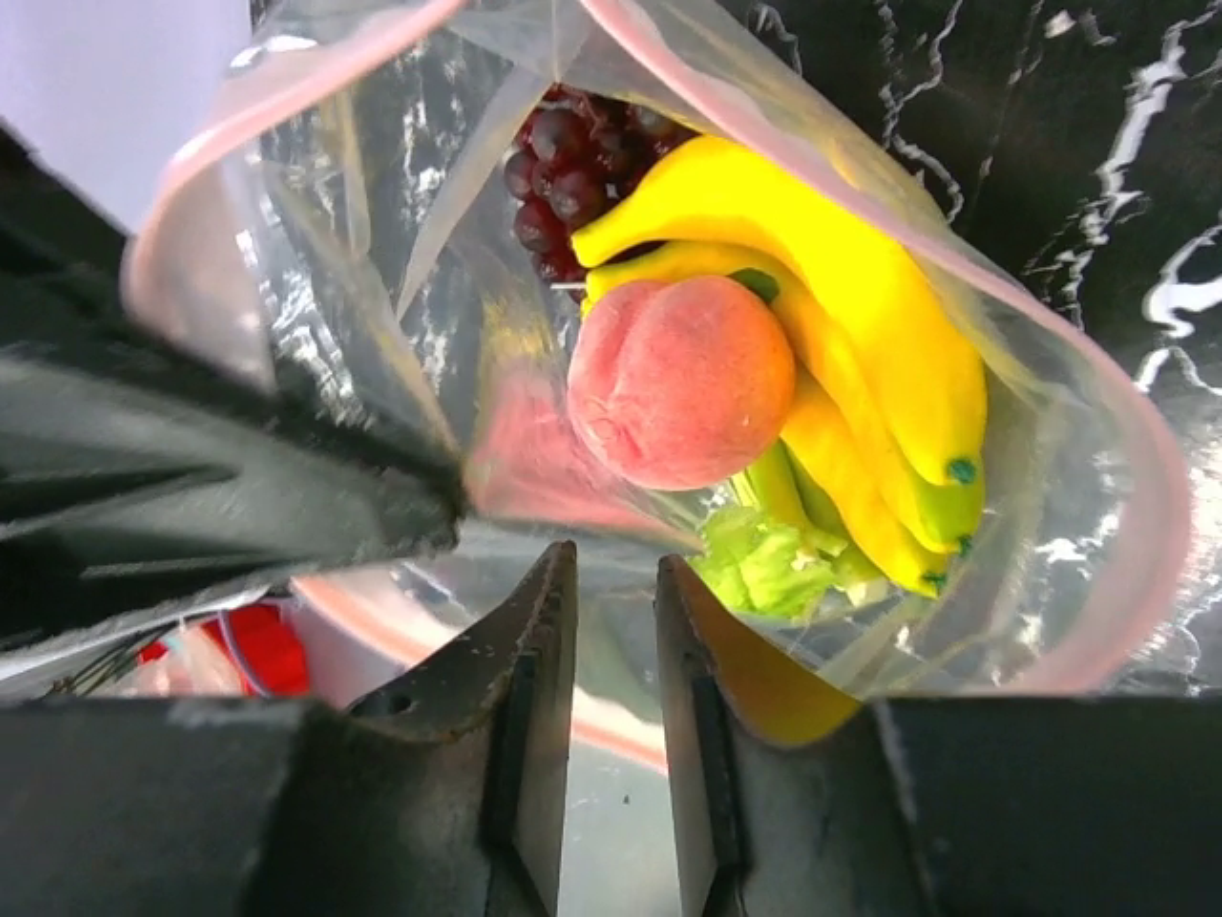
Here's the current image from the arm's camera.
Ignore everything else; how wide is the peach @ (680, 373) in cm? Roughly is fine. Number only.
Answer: 7
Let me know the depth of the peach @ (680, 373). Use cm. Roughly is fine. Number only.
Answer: 22
